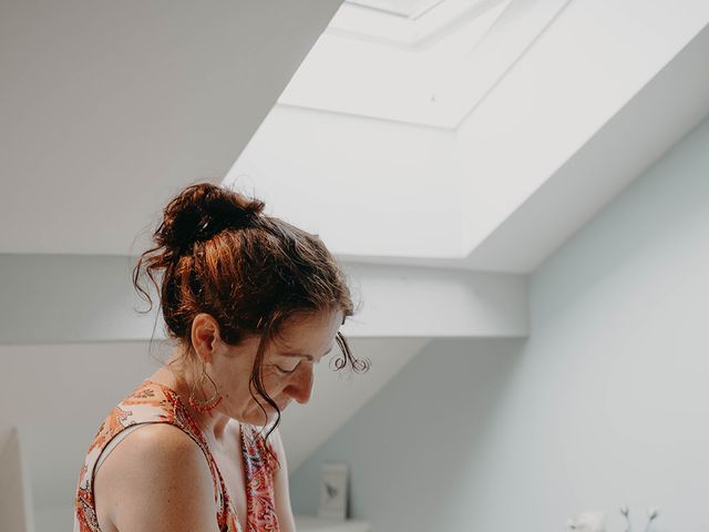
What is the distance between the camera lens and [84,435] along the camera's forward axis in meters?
3.00

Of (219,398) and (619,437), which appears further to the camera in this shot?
(619,437)

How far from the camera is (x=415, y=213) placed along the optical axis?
2686mm

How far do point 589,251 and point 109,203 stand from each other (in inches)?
58.9

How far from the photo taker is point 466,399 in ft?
10.7

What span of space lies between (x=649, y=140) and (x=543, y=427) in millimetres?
1000

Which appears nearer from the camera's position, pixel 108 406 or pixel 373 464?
pixel 108 406

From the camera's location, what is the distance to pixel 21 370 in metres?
2.57

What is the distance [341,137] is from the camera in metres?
2.53

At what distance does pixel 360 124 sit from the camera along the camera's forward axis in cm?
257

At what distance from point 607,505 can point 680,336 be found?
0.59 metres

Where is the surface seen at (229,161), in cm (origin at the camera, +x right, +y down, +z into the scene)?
(-27, -23, 198)

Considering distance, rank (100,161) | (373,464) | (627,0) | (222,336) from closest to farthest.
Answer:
(222,336)
(100,161)
(627,0)
(373,464)

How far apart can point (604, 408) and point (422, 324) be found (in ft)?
1.96

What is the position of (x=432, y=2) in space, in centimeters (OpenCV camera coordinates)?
(22, -74, 256)

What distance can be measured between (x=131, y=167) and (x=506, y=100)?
1163 millimetres

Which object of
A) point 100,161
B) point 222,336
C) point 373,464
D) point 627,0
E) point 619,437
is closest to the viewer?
point 222,336

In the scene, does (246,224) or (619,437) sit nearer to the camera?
(246,224)

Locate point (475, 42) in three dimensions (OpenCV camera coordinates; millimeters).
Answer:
(349, -643, 2613)

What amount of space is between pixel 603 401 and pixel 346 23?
134 cm

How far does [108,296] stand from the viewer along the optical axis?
2197 mm

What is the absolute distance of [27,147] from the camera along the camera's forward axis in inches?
68.0

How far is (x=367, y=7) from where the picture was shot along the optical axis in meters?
2.50
